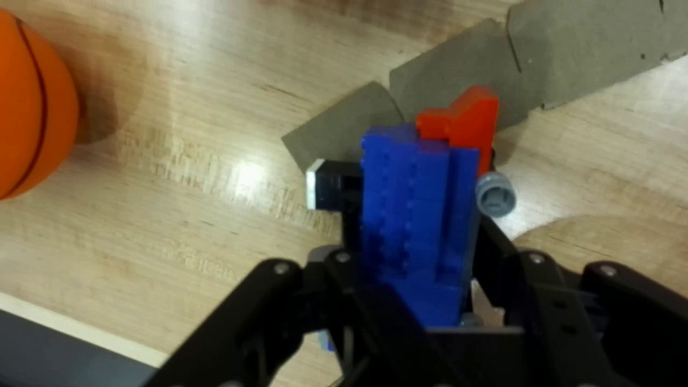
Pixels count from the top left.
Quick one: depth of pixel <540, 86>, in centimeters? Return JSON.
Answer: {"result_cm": 16.3}
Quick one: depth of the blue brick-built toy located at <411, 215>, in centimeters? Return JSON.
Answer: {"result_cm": 13.2}
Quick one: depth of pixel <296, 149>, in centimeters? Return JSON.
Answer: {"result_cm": 17.9}
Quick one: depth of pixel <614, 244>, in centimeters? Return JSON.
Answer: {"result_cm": 18.6}
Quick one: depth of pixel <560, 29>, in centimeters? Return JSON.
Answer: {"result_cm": 15.4}
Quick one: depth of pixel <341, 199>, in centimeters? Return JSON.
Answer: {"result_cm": 15.3}
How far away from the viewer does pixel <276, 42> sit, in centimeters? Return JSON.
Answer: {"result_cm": 17.8}
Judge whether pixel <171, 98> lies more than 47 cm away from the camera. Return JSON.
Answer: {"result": false}
